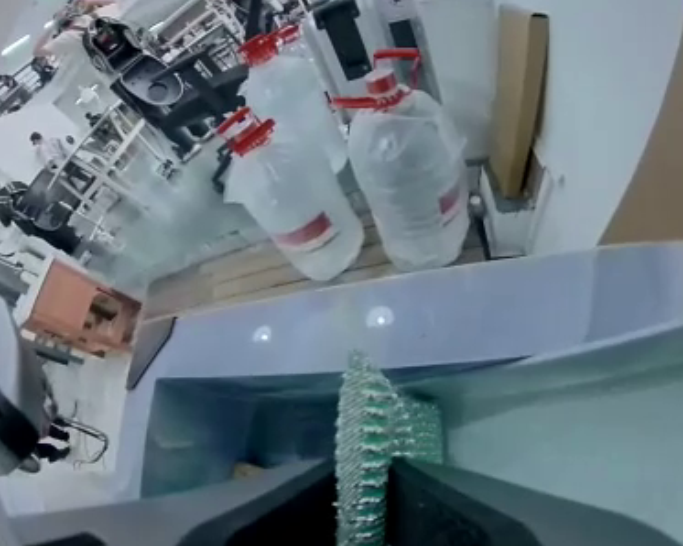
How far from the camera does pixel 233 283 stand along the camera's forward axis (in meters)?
1.241

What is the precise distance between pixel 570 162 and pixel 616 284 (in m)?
0.533

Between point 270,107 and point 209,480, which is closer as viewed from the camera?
point 209,480

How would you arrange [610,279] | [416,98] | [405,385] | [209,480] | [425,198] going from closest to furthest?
[610,279], [405,385], [209,480], [416,98], [425,198]

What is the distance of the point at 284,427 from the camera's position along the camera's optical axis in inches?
9.73

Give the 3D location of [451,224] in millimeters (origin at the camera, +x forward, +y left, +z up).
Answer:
(717, -292, 138)

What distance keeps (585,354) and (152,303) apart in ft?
6.332

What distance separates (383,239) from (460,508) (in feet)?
2.664

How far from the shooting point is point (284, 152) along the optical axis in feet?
2.228

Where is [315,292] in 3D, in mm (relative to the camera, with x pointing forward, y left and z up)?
(163, 15, -11)

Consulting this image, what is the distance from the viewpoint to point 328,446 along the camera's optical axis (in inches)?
8.62

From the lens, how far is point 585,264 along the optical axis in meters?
0.105

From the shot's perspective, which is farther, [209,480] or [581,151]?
[581,151]

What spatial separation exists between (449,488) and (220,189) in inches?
69.60

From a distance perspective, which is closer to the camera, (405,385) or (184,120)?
(405,385)

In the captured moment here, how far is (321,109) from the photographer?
0.961 metres

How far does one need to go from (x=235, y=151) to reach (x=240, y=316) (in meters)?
0.586

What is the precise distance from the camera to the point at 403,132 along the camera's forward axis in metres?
0.524

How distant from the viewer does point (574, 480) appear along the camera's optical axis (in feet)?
0.259

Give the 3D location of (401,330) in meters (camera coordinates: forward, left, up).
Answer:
(0.128, -0.029, -0.027)

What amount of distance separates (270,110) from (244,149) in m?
0.393

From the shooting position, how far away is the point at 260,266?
3.952 feet

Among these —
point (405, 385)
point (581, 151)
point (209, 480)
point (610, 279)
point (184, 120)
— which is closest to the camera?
point (610, 279)
